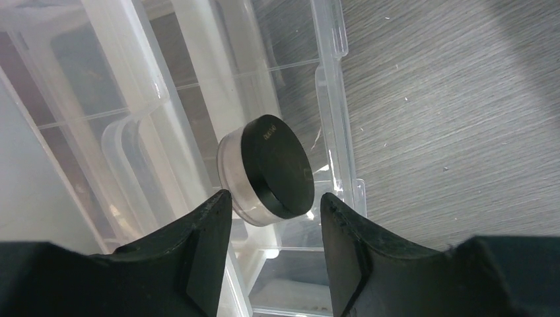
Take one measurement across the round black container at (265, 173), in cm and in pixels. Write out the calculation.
Real span: about 5.7 cm
Opposite edges: (242, 127), (288, 218)
Span in pixels = sqrt((288 - 242)^2 + (218 - 127)^2) = 102 px
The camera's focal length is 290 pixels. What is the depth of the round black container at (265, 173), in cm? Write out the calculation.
Depth = focal length * real span / span in pixels = 290 * 5.7 / 102 = 16.2 cm
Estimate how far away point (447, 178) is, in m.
0.246
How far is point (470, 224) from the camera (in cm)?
25.7
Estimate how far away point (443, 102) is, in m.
0.221
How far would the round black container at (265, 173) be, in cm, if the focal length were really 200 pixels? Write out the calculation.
Depth = focal length * real span / span in pixels = 200 * 5.7 / 102 = 11.2 cm
